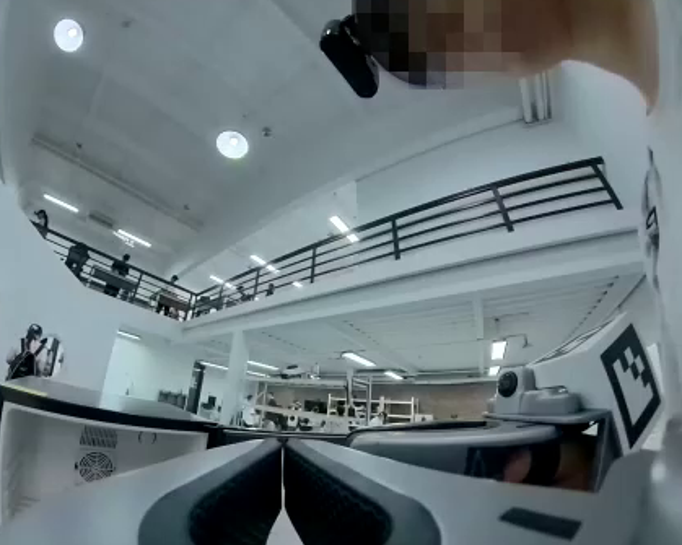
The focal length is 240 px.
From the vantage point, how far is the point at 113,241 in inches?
187.99

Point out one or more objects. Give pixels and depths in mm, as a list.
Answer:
- fridge (72, 443): 251 mm

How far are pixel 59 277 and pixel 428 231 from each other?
506.3 cm

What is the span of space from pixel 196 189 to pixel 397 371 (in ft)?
20.844

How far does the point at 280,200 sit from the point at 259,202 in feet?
1.721

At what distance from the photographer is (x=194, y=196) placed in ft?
16.240

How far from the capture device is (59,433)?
9.33 inches

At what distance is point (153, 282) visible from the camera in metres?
4.693

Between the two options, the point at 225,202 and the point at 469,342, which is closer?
the point at 469,342

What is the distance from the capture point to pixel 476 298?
258.9 centimetres

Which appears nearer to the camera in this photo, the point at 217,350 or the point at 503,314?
the point at 503,314

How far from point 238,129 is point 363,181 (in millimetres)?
2320

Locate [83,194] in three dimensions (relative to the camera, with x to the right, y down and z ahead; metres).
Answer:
(-6.134, -2.334, 4.043)

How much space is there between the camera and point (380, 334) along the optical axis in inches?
156.84

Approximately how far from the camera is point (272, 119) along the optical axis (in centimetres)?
376.6

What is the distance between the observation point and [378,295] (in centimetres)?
282.5

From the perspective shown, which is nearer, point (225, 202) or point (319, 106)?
point (319, 106)

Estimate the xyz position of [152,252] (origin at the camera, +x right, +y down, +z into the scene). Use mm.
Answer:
(-5126, -738, 5579)
